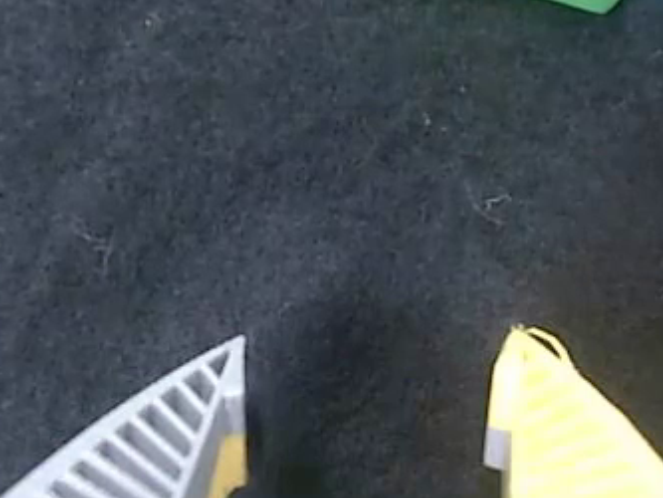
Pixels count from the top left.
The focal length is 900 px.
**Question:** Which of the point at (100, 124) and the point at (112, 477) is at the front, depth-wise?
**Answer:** the point at (112, 477)

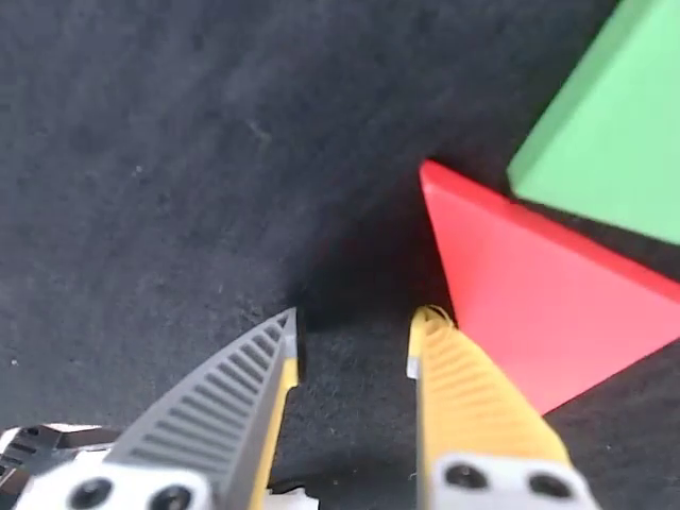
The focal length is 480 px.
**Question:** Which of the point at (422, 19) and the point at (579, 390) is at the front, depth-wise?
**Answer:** the point at (422, 19)

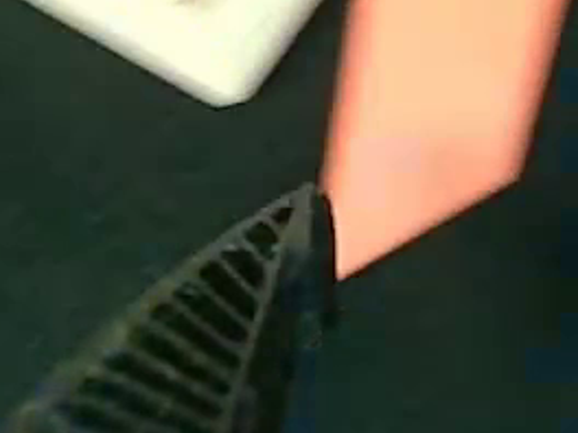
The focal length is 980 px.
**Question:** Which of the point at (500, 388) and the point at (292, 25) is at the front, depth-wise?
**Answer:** the point at (292, 25)

